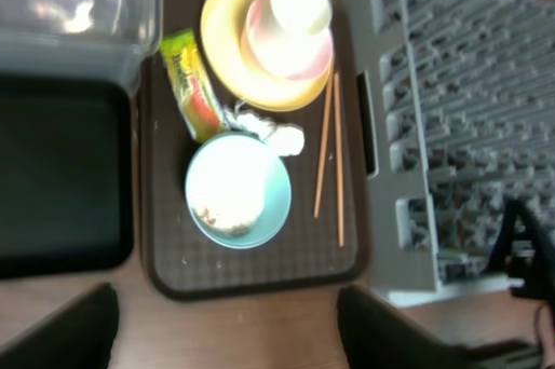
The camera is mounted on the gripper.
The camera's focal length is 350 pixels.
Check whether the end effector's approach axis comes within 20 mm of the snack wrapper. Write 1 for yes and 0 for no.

0

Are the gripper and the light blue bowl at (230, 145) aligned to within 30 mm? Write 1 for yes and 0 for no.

0

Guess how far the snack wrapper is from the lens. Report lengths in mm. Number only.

405

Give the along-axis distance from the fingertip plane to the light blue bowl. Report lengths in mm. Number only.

290

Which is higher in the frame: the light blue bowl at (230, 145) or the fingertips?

the light blue bowl at (230, 145)

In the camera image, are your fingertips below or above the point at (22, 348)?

above

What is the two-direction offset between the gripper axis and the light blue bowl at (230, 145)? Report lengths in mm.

right: 4, down: 64

